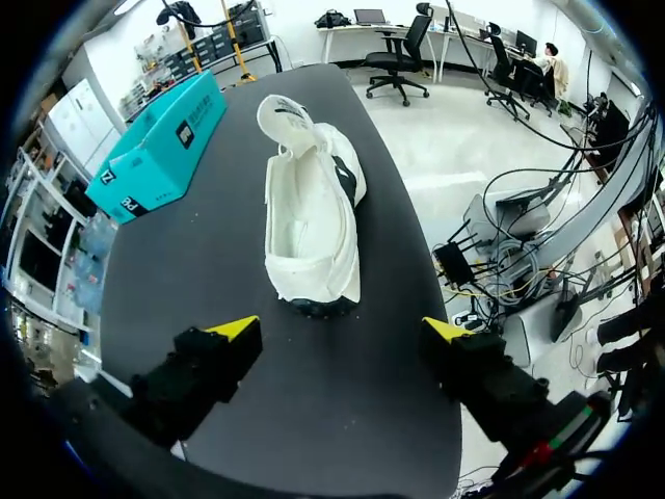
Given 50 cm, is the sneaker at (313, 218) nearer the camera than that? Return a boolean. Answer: True
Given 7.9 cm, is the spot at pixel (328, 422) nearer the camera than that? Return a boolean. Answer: False
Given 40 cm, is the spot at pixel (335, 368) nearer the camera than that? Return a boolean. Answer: True
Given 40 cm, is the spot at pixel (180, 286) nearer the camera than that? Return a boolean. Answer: True
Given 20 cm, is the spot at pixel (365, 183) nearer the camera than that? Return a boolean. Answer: False
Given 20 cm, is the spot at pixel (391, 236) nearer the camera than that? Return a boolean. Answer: False
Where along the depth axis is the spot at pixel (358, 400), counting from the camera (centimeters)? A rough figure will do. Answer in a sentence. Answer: That's 19 cm.
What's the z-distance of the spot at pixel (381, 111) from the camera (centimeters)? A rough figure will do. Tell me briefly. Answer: Maybe 169 cm.
